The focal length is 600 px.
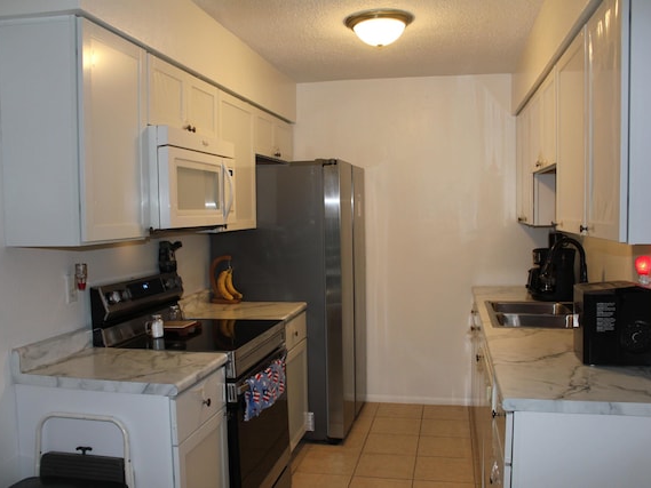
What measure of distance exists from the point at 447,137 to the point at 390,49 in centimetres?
99

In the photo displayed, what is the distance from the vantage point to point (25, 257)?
7.35 feet

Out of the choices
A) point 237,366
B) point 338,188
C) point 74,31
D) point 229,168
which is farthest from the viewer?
point 338,188

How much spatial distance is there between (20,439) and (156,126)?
1308mm

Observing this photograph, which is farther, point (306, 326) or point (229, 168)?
point (306, 326)

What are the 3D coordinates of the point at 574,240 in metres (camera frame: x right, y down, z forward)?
(1.40, -0.02, 3.37)

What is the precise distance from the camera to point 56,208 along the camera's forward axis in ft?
6.81

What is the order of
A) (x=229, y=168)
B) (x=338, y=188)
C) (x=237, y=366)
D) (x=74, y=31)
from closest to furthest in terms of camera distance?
(x=74, y=31) → (x=237, y=366) → (x=229, y=168) → (x=338, y=188)

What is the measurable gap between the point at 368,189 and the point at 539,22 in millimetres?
1828

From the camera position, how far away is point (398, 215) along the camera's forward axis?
14.7ft

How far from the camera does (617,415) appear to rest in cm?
179

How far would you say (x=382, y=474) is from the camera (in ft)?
11.0

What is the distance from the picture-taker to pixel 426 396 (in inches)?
179

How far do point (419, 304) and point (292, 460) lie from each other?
154cm

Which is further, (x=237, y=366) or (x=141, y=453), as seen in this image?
(x=237, y=366)

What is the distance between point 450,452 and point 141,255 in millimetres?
2187

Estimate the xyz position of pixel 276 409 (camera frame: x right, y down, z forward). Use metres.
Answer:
(-0.24, 0.81, 2.92)

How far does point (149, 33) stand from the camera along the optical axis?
7.87 feet

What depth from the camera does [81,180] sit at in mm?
2069

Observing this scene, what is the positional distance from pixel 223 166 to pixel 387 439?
209cm

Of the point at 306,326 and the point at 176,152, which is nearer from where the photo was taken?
the point at 176,152

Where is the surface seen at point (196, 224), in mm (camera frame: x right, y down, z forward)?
(-588, -88, 2707)

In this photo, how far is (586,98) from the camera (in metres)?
2.12
